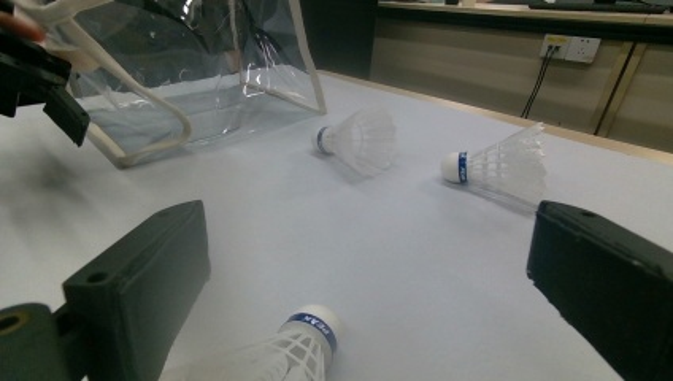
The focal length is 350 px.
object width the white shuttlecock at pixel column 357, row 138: 0.060 meters
